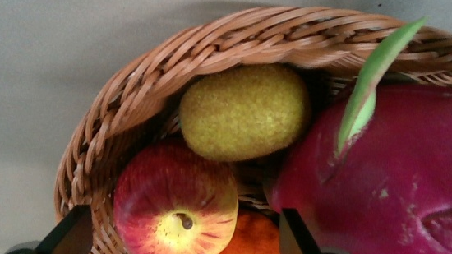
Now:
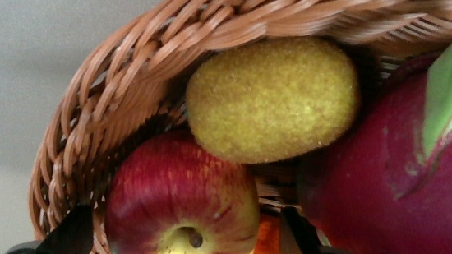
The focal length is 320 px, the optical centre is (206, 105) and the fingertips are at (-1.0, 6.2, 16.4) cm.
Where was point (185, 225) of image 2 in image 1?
[179, 211]
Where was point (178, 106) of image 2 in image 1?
[172, 117]
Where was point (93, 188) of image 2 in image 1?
[103, 185]
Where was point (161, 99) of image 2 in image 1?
[159, 111]
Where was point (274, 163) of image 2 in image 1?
[249, 163]
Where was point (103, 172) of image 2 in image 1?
[111, 171]
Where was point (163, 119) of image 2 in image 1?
[159, 128]
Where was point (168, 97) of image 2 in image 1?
[165, 110]
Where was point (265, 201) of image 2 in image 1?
[245, 199]
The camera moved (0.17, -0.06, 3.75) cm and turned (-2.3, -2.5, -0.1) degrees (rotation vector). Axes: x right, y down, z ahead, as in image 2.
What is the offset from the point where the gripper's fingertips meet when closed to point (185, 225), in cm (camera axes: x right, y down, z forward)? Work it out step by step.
Match in image 1: (179, 211)
Lens distortion: small
Without the rotation = (179, 211) rotated by (2.3, 2.5, 0.1) degrees = (193, 197)
Shift in y = 197 - 225 = -28 px
Pixels from centre = 197 - 105 = 92 px
Depth = (focal length × move down - pixels from centre × move ahead) / shift = (320 × (-0.06) - 92 × 3.75) / (-28) = (-19.2 - 345) / (-28) = -364.2 / (-28) = 13.0 cm
Right of the camera = (x - centre x) × depth / focal length = (185 - 206) × 13.0 / 320 = -0.9 cm
Down from the camera = (y - centre y) × depth / focal length = (225 - 105) × 13.0 / 320 = 4.9 cm
Offset = (right, down, depth) - fingertips = (-0.9, 4.9, 13.0) - (-1.0, 6.2, 16.4) = (0.1, -1.3, -3.4) cm
Between the fingers? maybe
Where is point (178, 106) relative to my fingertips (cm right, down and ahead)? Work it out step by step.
Match in image 1: (172, 117)
Lens distortion: small
Without the rotation = (172, 117) rotated by (2.3, 2.5, 0.1) degrees = (186, 104)
Shift in x = 186 - 178 = 8 px, too small to triangulate
Estimated depth ≈ 15.6 cm
Right of the camera = (x - centre x) × depth / focal length = (178 - 206) × 15.6 / 320 = -1.4 cm
Down from the camera = (y - centre y) × depth / focal length = (106 - 105) × 15.6 / 320 = 0.0 cm
Offset = (right, down, depth) - fingertips = (-1.4, 0.0, 15.6) - (-1.0, 6.2, 16.4) = (-0.4, -6.2, -0.8) cm
Between the fingers? no
